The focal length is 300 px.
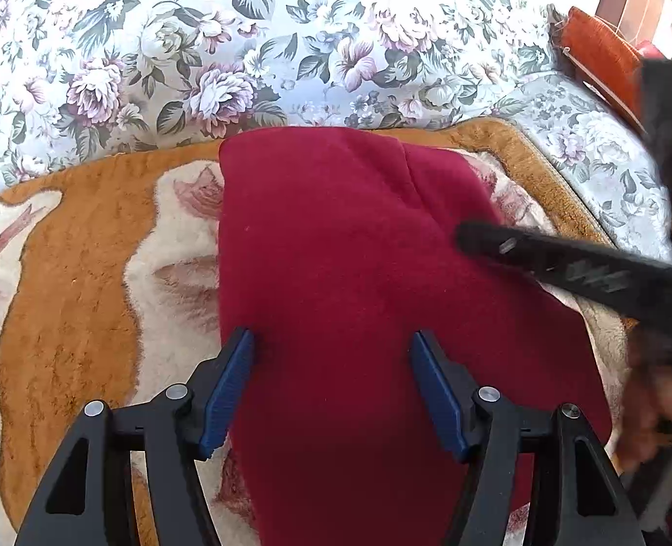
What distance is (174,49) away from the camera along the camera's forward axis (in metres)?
0.218

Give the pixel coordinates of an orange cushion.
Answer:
(599, 51)

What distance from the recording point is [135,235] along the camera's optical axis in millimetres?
200

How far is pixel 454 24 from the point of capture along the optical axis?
0.923 ft

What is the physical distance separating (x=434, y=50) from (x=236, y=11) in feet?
0.812

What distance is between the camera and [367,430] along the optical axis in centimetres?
9.8

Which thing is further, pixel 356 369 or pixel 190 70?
pixel 190 70

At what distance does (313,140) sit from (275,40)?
0.188 meters

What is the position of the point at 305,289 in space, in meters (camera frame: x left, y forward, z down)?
(0.012, 0.122, 0.007)

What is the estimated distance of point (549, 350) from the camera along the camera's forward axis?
11.2cm

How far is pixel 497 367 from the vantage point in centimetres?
10.9

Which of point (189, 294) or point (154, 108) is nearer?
point (189, 294)

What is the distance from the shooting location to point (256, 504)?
91mm

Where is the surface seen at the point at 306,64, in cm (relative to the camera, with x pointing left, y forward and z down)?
(3.2, 27.5, -22.9)

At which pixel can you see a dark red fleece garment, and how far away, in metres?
(360, 285), 0.124 metres

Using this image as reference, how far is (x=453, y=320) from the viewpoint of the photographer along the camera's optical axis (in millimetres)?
120

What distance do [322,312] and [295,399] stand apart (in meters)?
0.035

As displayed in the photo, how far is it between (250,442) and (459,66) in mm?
449

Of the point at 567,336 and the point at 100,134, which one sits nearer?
the point at 567,336
